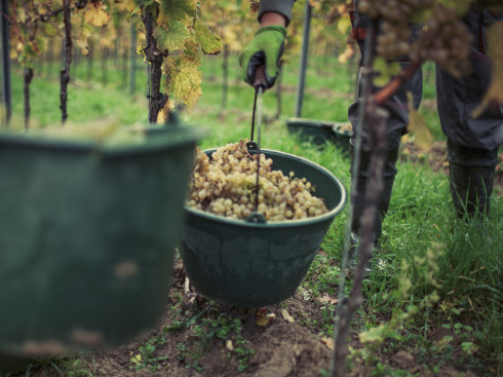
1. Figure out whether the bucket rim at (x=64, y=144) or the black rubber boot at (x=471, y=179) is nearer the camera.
bucket rim
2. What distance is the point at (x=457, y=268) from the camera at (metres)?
1.54
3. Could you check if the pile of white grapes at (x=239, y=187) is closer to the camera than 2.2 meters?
yes
